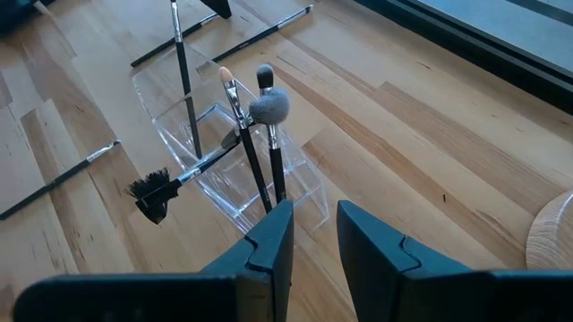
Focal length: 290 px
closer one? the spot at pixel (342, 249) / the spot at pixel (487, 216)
The spot at pixel (342, 249).
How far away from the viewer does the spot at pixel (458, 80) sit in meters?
0.280 m.
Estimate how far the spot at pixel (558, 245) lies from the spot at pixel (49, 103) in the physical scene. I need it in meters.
0.530 m.
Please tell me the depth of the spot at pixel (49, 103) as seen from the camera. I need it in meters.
0.371 m.
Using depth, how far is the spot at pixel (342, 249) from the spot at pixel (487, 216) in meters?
0.183 m.
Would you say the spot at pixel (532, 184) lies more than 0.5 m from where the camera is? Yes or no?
No.
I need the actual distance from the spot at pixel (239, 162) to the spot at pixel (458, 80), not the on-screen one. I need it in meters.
0.226 m.
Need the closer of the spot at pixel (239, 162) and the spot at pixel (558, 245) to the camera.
The spot at pixel (558, 245).
